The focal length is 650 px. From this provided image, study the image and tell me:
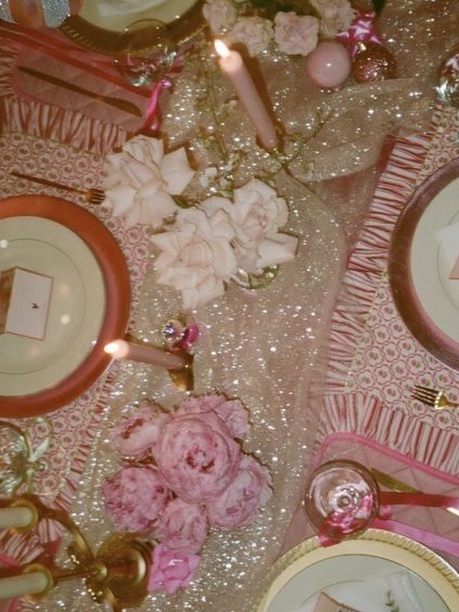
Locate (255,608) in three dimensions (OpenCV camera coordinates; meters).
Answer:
(0.04, 0.49, 1.05)

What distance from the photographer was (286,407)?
1105 mm

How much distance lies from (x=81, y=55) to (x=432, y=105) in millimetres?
648

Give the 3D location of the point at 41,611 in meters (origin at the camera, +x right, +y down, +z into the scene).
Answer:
(-0.33, 0.53, 1.13)

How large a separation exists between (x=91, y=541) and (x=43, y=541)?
0.29 ft

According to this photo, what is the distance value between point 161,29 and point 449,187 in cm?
58

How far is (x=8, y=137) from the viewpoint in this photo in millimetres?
1229

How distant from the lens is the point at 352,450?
1.08 meters

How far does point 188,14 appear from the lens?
3.82 ft

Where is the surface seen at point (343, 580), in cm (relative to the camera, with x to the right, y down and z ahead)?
(18, 44, 102)

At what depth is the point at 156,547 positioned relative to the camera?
1.04 m

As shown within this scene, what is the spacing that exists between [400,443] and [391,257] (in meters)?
0.31

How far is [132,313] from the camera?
116 cm

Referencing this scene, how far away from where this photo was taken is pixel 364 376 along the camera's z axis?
1.09 m

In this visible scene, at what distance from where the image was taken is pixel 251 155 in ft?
3.72

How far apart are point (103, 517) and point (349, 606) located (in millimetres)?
437

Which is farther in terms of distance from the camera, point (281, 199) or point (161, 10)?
point (161, 10)

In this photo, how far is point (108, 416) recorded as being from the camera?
1.14 m

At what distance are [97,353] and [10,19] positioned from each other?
0.60 metres
